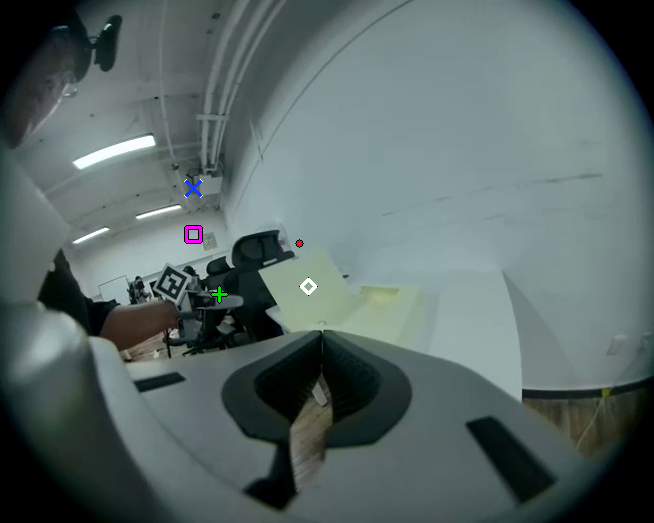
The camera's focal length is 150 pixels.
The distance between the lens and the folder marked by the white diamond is 0.55 m.
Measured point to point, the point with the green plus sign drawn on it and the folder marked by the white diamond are 0.31 m apart.
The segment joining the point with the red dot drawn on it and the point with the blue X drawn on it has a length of 3.53 m.
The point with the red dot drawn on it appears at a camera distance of 1.51 m.
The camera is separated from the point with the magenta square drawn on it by 4.18 m.
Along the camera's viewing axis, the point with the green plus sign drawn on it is 0.30 m out.
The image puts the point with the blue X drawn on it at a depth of 2.82 m.
